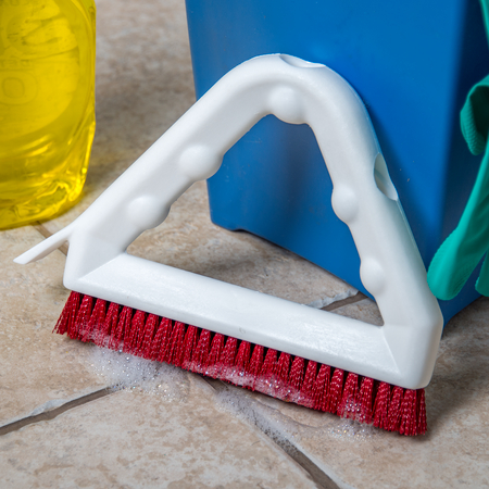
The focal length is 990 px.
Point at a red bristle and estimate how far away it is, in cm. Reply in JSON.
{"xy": [242, 364], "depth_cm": 58.0}
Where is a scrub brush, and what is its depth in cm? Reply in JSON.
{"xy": [240, 312], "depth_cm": 57.4}
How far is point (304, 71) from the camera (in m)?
0.551
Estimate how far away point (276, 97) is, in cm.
55.9
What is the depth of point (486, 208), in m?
0.513
